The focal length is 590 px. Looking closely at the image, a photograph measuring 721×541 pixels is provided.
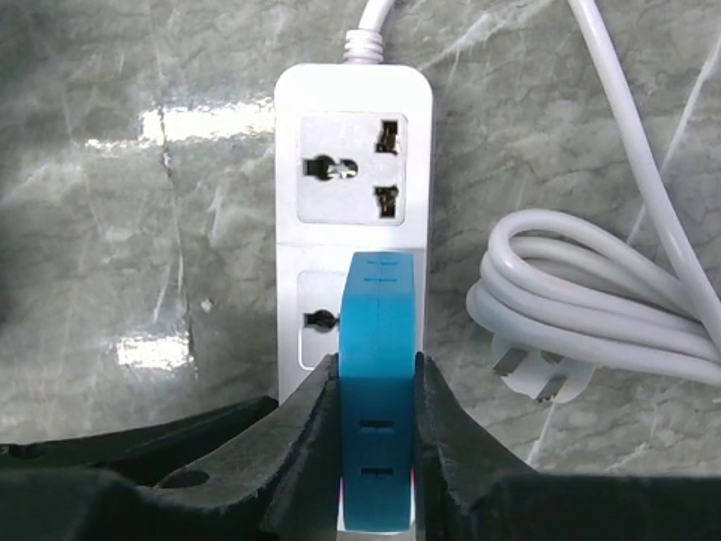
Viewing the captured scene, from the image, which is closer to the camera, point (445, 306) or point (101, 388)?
point (445, 306)

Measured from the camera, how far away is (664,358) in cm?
17.1

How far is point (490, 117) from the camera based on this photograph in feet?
0.671

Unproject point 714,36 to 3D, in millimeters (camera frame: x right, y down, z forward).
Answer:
(116, -77, 189)

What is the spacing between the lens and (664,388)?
0.694 ft

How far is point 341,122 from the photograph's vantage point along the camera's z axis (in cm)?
18.3

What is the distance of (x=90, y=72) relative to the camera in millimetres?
223

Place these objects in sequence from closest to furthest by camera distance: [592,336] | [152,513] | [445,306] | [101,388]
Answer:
[152,513]
[592,336]
[445,306]
[101,388]

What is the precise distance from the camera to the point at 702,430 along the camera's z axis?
8.35 inches

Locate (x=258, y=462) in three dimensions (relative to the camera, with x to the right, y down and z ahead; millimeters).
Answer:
(-14, 27, 83)

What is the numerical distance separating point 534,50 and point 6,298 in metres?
0.224

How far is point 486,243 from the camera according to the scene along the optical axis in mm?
212

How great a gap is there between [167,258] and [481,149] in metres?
0.125

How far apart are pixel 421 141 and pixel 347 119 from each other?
0.078 feet

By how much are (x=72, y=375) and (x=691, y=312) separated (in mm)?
236

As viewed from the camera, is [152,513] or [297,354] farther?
[297,354]

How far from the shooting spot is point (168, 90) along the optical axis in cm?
22.0

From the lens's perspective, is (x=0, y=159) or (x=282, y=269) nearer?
(x=282, y=269)

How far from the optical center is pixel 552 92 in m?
0.200

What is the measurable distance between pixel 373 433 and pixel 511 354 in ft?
0.270

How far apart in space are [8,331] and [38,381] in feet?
0.077

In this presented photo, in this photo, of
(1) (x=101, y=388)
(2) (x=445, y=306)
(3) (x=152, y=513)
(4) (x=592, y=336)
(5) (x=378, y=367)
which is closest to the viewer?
(3) (x=152, y=513)

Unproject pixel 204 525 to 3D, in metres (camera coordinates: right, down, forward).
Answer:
(-0.012, 0.020, 0.046)
